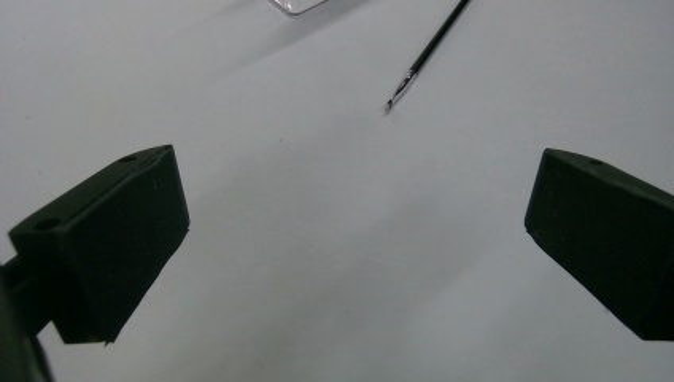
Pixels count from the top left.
Tell me the distance from the camera to the point at (615, 274).
A: 2.7 inches
B: 1.5 inches
A
Is the point at (298, 23) more distant from the camera than 19 inches?
A: No
B: Yes
A
From where this photo was taken, how far away is the point at (0, 206)?
A: 20.7 inches
B: 7.3 inches
C: 10.3 inches
D: 14.6 inches
B
Checking: how far is the point at (625, 260) from the point at (334, 91)?
A: 5.1 inches
B: 14.5 inches
C: 10.2 inches
D: 7.2 inches
D
I want to know how far the point at (0, 206) is from the point at (127, 190).
A: 3.5 inches
B: 7.1 inches
B
Along the viewing direction, how far away is the point at (337, 53)?
A: 9.5 inches
B: 4.4 inches
A
Relative to the camera, is the point at (127, 190) farther off than the point at (334, 91)?
A: Yes
B: No
B
